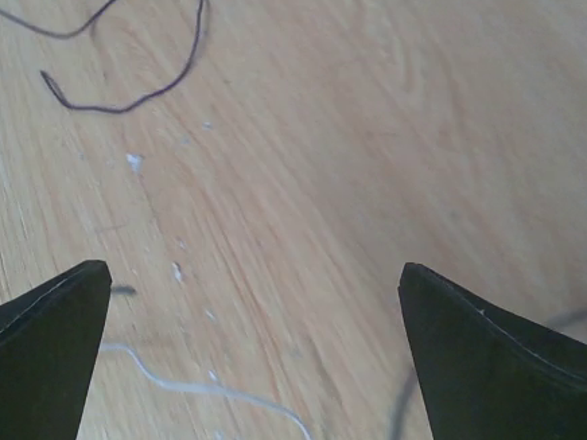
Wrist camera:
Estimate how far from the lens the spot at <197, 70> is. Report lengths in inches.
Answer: Depth: 11.4 in.
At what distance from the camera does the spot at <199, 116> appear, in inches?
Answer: The depth is 11.0 in.
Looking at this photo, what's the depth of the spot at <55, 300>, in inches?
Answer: 4.4 in from the camera.
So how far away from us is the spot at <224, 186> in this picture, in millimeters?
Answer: 265 mm.
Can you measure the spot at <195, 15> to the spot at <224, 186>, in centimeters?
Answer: Straight line: 11.0 cm.
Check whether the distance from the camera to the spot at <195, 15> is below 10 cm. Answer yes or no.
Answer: No
